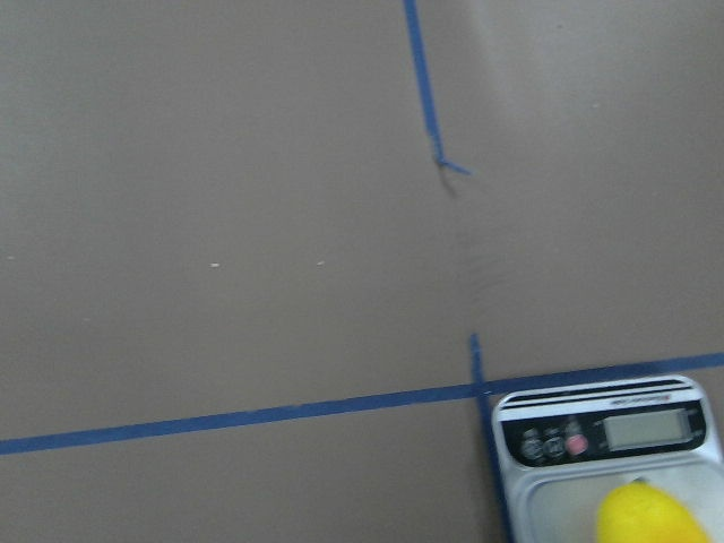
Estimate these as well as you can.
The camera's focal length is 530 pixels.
Relative to the camera, the point at (411, 372) sits at a depth of 38 centimetres.
The distance separating the point at (68, 430) and the point at (411, 372) is roughly 25 centimetres.
The scene depth at the point at (68, 430) is 38 centimetres.
Looking through the camera, the point at (263, 511) is about 37 centimetres away.
The camera sees the point at (269, 295) at a depth of 39 centimetres.
Measured from the camera, the point at (394, 235) is 40 centimetres away.
